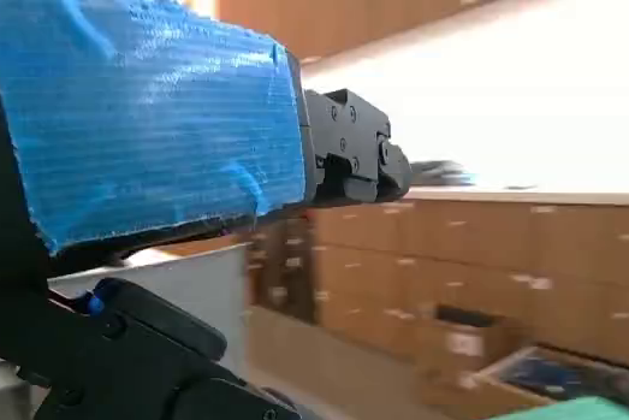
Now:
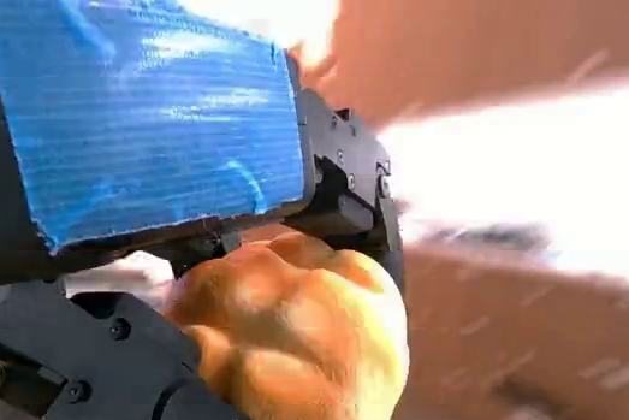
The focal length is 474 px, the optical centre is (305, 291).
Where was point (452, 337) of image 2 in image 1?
[387, 273]
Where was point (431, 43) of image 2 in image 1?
out of view
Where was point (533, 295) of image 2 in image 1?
[455, 221]
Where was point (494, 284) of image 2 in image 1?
[419, 217]
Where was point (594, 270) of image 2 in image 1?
[507, 190]
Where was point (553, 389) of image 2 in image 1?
[483, 305]
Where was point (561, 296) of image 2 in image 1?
[480, 219]
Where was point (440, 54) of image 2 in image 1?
out of view
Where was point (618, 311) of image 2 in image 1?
[531, 224]
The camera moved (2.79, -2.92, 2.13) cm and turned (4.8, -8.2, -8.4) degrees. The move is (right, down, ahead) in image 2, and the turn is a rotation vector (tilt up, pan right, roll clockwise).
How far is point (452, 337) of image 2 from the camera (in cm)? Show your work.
Same point in image 1: (387, 273)
Lens distortion: small
Without the rotation = (387, 273) rotated by (-4.8, 8.2, 8.4) degrees = (458, 330)
Shift in y = 330 - 337 = -7 px, too small to triangulate
Depth by eye ~ 224.3 cm
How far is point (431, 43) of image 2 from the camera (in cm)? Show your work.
Same point in image 1: out of view, so can't triangulate
Depth by eye ~ 230.8 cm
